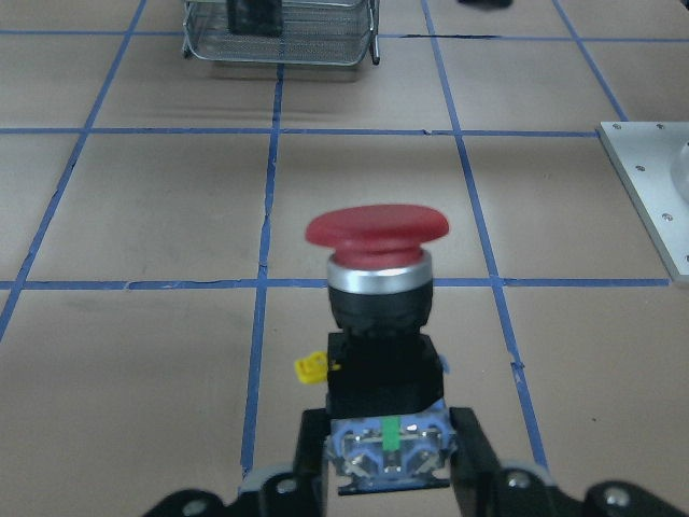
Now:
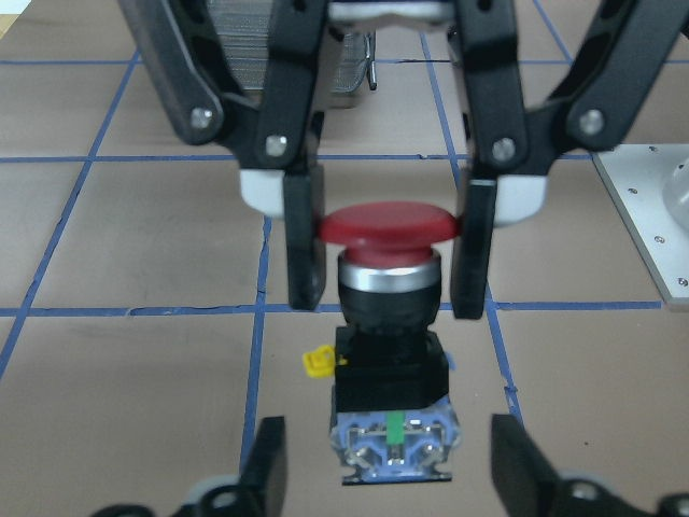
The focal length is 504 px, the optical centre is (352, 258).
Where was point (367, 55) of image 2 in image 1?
[371, 27]
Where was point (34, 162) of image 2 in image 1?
[28, 133]
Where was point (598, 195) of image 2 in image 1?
[605, 172]
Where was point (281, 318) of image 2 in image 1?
[284, 293]
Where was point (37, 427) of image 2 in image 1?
[33, 401]
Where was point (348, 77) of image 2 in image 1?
[351, 50]
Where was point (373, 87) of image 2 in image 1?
[376, 62]
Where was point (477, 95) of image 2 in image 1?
moved
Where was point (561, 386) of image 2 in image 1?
[568, 362]
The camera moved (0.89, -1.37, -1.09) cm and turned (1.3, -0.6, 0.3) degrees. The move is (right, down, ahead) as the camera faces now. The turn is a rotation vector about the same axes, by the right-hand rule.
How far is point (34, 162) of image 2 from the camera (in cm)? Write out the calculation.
Match in image 1: (28, 133)
Lens distortion: small
Corrected for the turn = (28, 133) rotated by (-1.3, 0.6, -0.3) degrees = (36, 148)
Parallax in y = 148 - 162 = -14 px
Pixels from centre = 148 - 258 = -110 px
Depth = (focal length * move down - pixels from centre * move ahead) / parallax = (504 * (-1.37) - (-110) * (-1.09)) / (-14) = (-690.48 - 119.9) / (-14) = -810.38 / (-14) = 57.9 cm
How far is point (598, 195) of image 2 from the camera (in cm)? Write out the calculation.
Match in image 1: (605, 172)
Lens distortion: small
Corrected for the turn = (605, 172) rotated by (-1.3, 0.6, -0.3) degrees = (610, 182)
Parallax in y = 182 - 195 = -13 px
Pixels from centre = 182 - 258 = -76 px
Depth = (focal length * move down - pixels from centre * move ahead) / parallax = (504 * (-1.37) - (-76) * (-1.09)) / (-13) = (-690.48 - 82.84) / (-13) = -773.32 / (-13) = 59.5 cm
